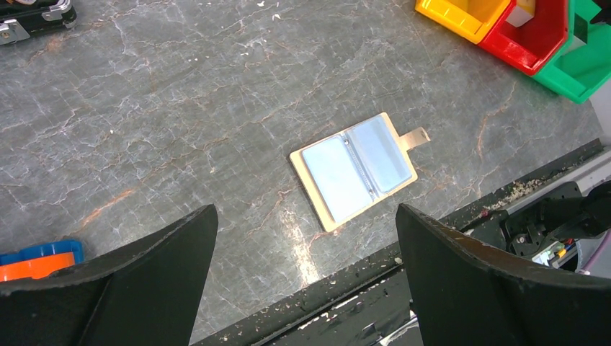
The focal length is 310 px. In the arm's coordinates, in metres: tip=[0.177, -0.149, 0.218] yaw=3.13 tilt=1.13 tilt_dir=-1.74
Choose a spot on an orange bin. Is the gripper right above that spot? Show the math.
Orange bin: pixel (37, 268)
Spot straight below the gripper: (246, 231)
Gap right in the image ~ -0.163 m
Gap up in the image ~ -0.033 m
Image right, in the arm's axes = (cos(yaw), sin(yaw)) = (cos(3.13), sin(3.13)) = (-1.000, 0.012)
Image up, in the arm's axes = (-sin(yaw), cos(yaw)) = (-0.012, -1.000)
Move = gap right * image right + gap up * image up = -0.163 * (-1.000, 0.012) + (-0.033) * (-0.012, -1.000) = (0.163, 0.031) m
Target = tip + move = (0.177, -0.149) + (0.163, 0.031) = (0.340, -0.118) m
Length of the move = sqrt(0.163**2 + 0.031**2) = 0.166 m
Lined up (within 0.02 m)? 0.166 >= 0.02, so no
